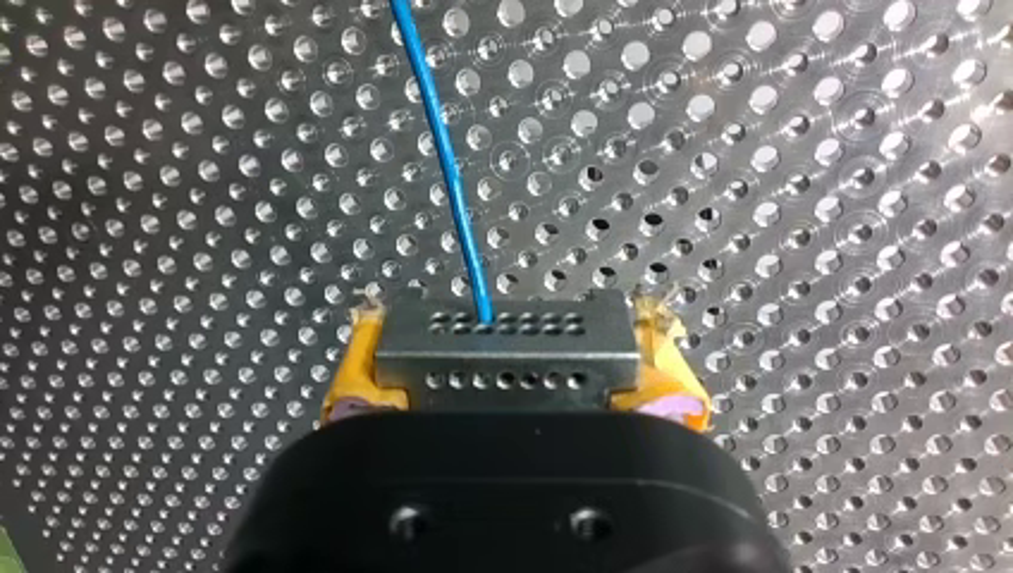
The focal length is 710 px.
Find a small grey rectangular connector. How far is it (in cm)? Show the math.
Location: (538, 361)
Opposite edges: (375, 362), (635, 348)
Apparent span = sqrt((635 - 375)^2 + (362 - 348)^2) = 260 px
Physical span: about 4.3 cm
Depth = focal length * physical span / apparent span = 710 * 4.3 / 260 = 11.7 cm
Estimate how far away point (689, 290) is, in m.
0.280
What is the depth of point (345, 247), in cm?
30.5
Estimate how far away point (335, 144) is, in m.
0.284
